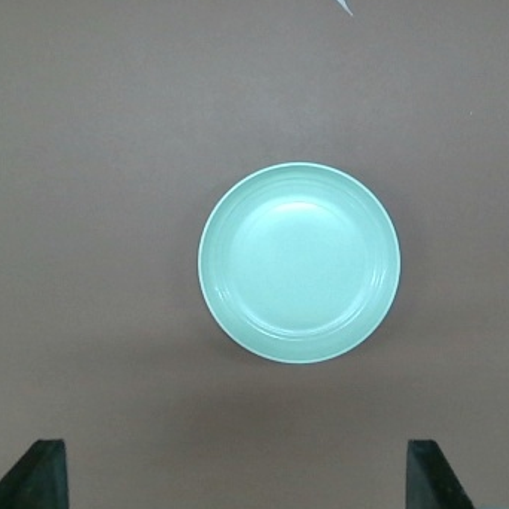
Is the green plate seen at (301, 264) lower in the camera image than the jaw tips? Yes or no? No
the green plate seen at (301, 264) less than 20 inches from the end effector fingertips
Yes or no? Yes
